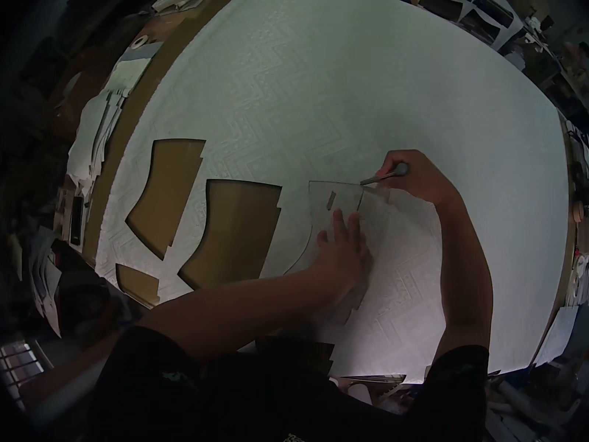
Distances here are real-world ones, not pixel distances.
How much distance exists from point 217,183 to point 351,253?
0.972 ft

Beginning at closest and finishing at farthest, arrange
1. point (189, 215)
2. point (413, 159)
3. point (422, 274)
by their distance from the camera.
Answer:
point (413, 159)
point (422, 274)
point (189, 215)

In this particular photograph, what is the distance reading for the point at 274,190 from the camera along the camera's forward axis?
0.435 meters

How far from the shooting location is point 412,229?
40.9cm

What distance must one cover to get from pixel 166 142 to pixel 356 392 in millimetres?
1642

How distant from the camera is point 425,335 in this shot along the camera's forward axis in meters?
0.391

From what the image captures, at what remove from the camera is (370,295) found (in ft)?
1.337

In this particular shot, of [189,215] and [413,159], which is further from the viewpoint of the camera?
[189,215]

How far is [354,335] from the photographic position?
0.406 m

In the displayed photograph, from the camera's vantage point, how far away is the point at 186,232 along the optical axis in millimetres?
440

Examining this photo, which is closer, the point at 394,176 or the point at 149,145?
the point at 394,176

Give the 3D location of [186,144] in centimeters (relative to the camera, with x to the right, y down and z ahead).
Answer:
(-25.1, -17.3, 45.6)

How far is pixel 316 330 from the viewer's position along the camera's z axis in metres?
0.405

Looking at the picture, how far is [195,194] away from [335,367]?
1.553 ft

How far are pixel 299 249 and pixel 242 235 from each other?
113 mm

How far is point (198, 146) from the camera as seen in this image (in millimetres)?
453

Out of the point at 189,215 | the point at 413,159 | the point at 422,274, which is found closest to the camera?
the point at 413,159

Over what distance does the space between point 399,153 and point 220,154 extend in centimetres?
35.2

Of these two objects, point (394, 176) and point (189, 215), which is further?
point (189, 215)

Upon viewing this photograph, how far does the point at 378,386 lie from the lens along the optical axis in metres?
1.170

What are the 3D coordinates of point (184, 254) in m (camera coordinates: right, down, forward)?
(-0.237, 0.072, 0.439)

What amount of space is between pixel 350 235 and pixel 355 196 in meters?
0.079

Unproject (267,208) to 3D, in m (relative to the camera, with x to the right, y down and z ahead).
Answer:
(-0.051, -0.023, 0.432)
